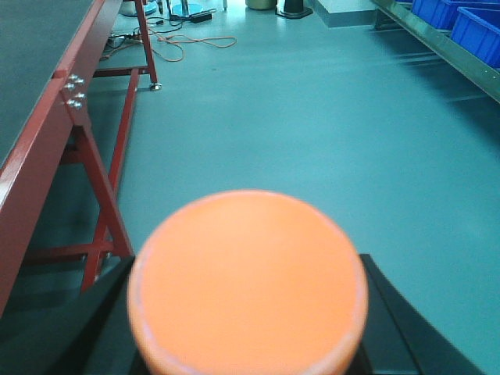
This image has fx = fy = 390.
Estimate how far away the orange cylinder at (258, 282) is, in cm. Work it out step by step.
Actual size ≈ 5.1 cm
Opposite edges: (129, 282), (365, 282)
Size in the image = 365 − 129 = 236 px
Distance = focal length × actual size / size in the image = 390 × 5.1 / 236 = 8.4 cm
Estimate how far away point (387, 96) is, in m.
2.169
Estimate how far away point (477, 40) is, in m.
1.745
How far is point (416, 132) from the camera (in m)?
1.914
